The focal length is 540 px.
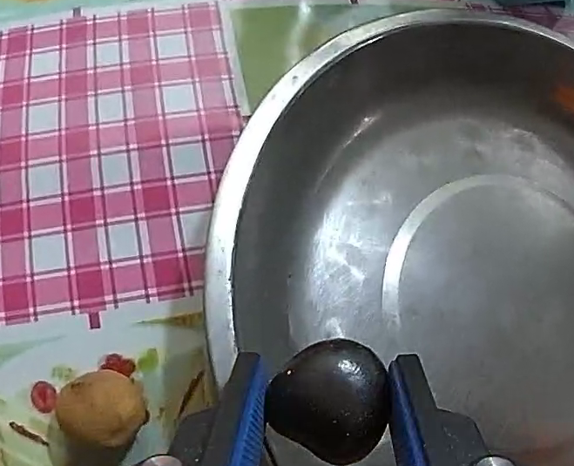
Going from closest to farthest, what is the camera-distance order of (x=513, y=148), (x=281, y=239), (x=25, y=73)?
(x=281, y=239) < (x=25, y=73) < (x=513, y=148)

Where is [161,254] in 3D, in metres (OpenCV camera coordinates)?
(-0.042, 0.007, 0.175)

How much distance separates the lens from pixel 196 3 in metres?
0.214

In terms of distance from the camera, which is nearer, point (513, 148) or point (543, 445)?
point (543, 445)

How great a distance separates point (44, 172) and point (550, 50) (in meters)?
0.211

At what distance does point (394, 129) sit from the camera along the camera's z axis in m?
0.203

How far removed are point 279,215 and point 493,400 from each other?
10.1 cm

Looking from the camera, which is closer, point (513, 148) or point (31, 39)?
point (31, 39)

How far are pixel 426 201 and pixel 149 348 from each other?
114mm

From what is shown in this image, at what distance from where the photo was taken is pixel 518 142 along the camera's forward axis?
0.713ft

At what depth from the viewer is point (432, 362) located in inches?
6.98

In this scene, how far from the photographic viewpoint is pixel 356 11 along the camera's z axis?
228 millimetres

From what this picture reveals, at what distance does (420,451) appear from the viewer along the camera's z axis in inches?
3.49

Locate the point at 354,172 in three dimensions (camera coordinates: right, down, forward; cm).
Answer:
(2.5, -2.2, 19.4)

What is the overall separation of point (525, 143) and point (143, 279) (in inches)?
6.65

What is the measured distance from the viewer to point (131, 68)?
198 mm

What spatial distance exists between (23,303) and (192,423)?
0.294ft

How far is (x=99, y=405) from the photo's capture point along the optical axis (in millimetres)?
135

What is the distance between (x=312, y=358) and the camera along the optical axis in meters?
0.118

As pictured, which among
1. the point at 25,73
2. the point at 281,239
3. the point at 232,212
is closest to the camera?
the point at 232,212

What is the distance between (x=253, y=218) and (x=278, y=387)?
2.14 inches

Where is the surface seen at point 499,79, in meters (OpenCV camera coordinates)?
(0.091, -0.066, 0.212)

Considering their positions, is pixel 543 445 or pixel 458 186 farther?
pixel 458 186
